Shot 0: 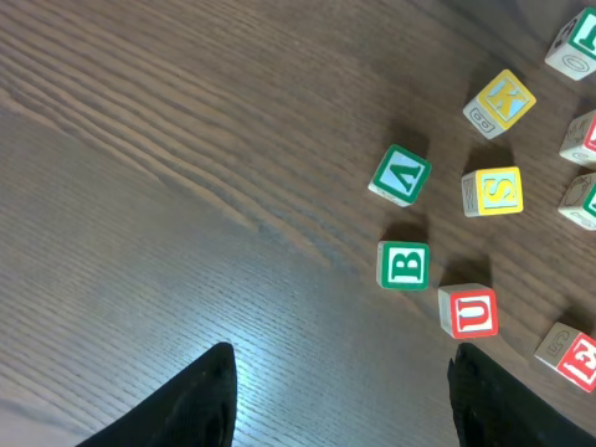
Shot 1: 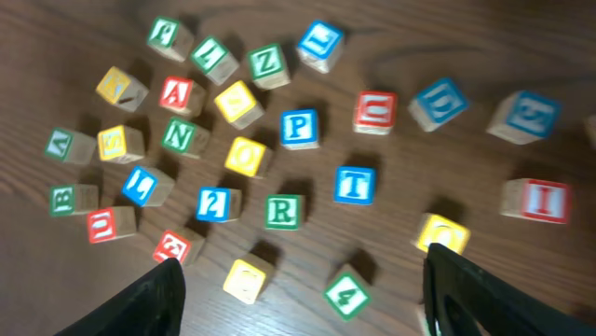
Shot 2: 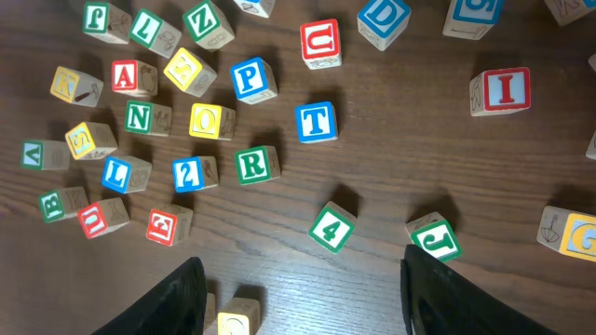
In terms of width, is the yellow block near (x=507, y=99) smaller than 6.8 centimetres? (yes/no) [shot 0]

Yes.

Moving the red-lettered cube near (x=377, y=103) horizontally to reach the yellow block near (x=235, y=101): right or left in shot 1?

Left.

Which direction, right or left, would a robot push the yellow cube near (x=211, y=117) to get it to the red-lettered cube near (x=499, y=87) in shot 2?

Right.

